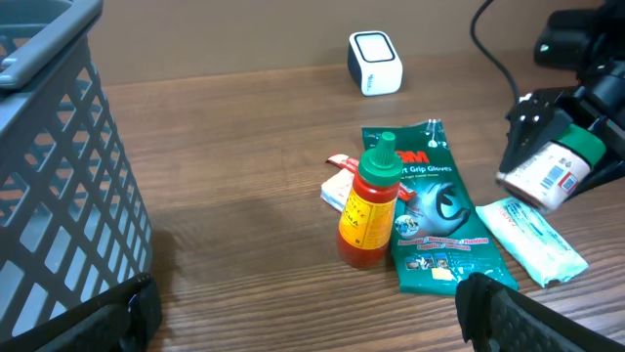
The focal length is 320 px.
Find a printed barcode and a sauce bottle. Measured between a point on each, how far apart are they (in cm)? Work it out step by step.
Printed barcode: at (557, 171), depth ≈ 31.8 cm
Sauce bottle: at (365, 224), depth ≈ 32.6 cm
Gap in the image plane ≈ 20.1 cm
Depth gap = 32.6 − 31.8 = 0.8 cm
Distance = √(gap in the image plane² + depth gap²) = √(20.1² + 0.8²) = 20.1 cm
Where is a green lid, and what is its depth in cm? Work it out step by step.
Location: (381, 166)
Edges: (370, 149), (400, 176)
Apparent size = √((400 − 370)² + (176 − 149)²) = 40 px
Actual size ≈ 3.6 cm
Distance = focal length × actual size ÷ apparent size = 320 × 3.6 ÷ 40 = 28.8 cm
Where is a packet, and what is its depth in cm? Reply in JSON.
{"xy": [537, 245], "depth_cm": 37.5}
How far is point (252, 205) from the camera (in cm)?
44.8
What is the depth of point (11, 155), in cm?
15.3
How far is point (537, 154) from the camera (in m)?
0.328
